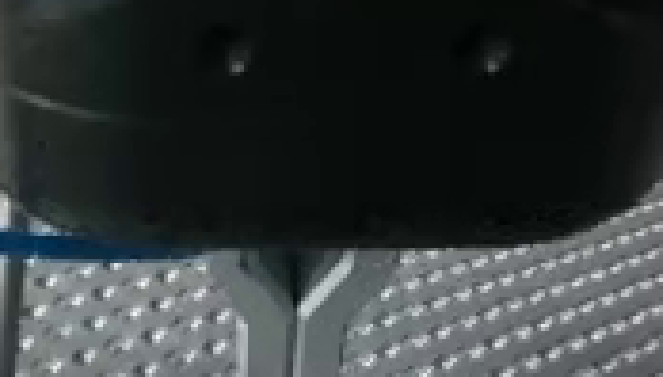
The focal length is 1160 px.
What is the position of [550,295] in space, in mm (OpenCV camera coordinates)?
(86, 43, 469)

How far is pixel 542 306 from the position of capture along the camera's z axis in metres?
0.458

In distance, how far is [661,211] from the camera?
1.877 feet

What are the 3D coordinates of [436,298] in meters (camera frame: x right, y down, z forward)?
(0.039, 0.042, 0.442)

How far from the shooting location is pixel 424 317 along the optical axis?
0.427 m

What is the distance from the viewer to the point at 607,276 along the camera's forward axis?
495 millimetres

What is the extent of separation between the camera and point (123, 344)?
1.203 feet

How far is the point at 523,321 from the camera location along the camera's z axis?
0.441m

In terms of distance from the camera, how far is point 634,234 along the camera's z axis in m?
0.544

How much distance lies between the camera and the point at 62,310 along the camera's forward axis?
372 millimetres

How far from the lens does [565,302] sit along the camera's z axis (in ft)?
1.525
